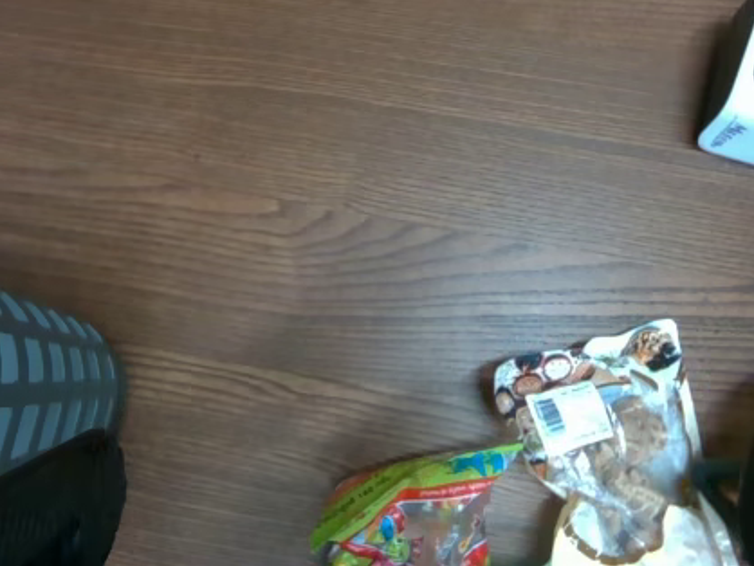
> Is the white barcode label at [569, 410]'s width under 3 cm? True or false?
false
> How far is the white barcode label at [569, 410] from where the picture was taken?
The depth is 40.3 cm.
